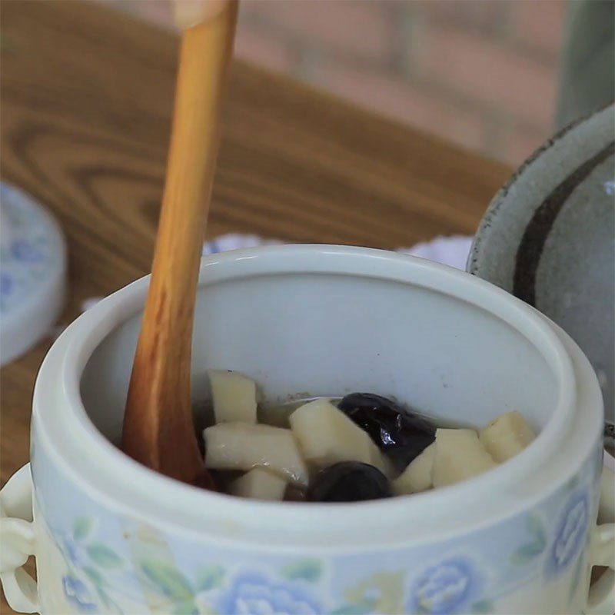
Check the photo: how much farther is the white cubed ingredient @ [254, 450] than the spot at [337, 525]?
81 mm more distance.

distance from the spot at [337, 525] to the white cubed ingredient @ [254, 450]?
Somewhere around 85 mm.

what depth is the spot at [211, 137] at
Roughly 425 mm from the viewpoint.

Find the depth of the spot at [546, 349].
Depth: 452 mm.

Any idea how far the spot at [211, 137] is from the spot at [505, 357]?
About 119 mm apart.

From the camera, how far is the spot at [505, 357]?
Looks like 480 mm.

